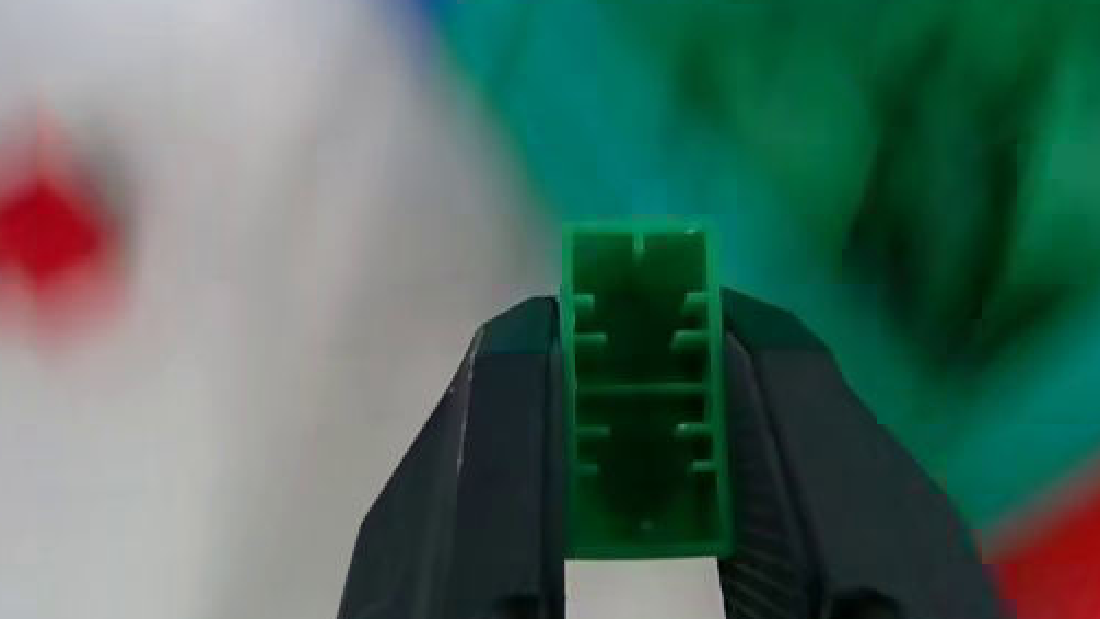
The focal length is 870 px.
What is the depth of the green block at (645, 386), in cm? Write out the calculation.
Actual size ≈ 3.4 cm
Endpoints: (642, 222), (649, 557)
Size in pixels = √((649 - 642)² + (557 - 222)²) = 335 px
Depth = focal length × actual size / size in pixels = 870 × 3.4 / 335 = 8.8 cm
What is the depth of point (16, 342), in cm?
19.0
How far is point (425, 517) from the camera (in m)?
0.06
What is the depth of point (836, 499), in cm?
6.2
